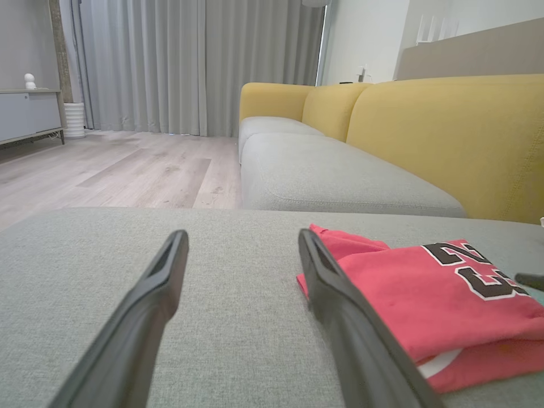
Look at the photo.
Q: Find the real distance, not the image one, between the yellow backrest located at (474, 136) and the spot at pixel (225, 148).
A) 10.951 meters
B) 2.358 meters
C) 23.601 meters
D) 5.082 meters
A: B
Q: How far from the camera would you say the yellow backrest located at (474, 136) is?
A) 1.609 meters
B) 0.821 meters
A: B
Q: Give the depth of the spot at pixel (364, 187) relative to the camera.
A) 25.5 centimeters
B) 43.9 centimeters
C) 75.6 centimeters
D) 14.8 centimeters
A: C
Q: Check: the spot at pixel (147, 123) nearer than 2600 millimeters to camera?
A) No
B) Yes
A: A
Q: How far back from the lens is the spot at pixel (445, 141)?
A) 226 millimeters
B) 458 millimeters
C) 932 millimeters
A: C
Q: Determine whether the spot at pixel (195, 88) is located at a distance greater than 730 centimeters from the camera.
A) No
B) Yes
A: A
